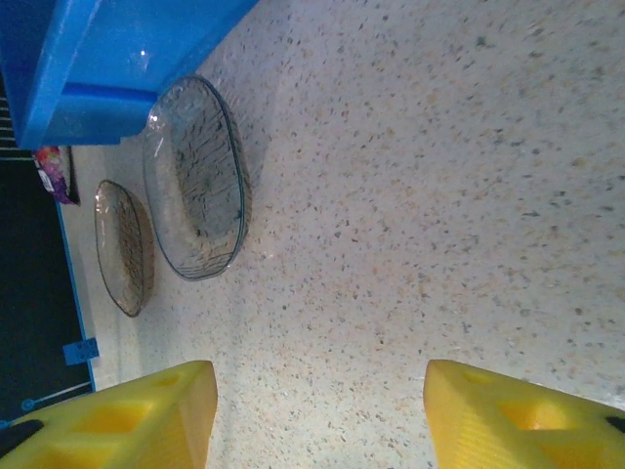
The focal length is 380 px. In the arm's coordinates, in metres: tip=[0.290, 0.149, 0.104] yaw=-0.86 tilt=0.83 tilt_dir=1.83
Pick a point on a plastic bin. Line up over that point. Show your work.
Plastic bin: pixel (88, 65)
Going straight down, the gripper lands at: (478, 298)
Error right in the picture ≈ -0.216 m
Error up in the picture ≈ 0.126 m
Picture right, in the arm's axes = (cos(yaw), sin(yaw)) = (cos(-0.86), sin(-0.86)) = (0.652, -0.758)
Picture up, in the arm's axes = (-sin(yaw), cos(yaw)) = (0.758, 0.652)
Move = error right * picture right + error up * picture up = -0.216 * (0.652, -0.758) + 0.126 * (0.758, 0.652) = (-0.045, 0.246) m
New position = tip + move = (0.290, 0.149) + (-0.045, 0.246) = (0.245, 0.395) m
Distance to move = sqrt((-0.045)^2 + 0.246^2) = 0.250 m
Lined up already (within 0.02 m)? 0.250 >= 0.02, so no
